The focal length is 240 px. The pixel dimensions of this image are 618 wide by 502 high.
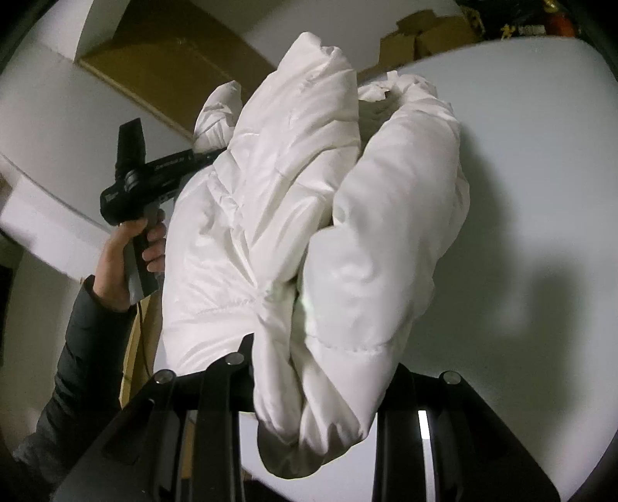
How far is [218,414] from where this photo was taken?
5.2cm

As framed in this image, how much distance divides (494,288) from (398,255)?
0.548ft

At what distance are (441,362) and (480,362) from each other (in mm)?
36

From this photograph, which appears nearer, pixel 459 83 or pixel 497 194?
pixel 497 194

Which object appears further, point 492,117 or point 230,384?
point 492,117

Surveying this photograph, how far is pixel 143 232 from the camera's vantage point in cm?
21.7

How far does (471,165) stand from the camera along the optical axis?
0.725ft

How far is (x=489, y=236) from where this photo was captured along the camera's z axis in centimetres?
17.9

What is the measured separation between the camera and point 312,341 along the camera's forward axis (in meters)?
0.07

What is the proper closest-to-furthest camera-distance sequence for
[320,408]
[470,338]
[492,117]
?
1. [320,408]
2. [470,338]
3. [492,117]

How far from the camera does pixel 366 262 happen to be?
0.212 feet

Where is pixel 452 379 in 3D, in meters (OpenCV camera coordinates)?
(0.051, 0.045, 0.066)

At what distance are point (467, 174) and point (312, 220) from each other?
24.4 cm

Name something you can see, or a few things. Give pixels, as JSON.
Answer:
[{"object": "jacket", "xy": [301, 201]}, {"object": "table", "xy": [522, 193]}]

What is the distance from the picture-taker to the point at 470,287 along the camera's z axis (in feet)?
0.59

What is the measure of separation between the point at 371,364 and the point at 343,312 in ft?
0.06

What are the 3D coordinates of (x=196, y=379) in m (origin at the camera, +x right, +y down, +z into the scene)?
(-0.043, 0.047, 0.072)

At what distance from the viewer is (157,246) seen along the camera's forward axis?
22.7cm
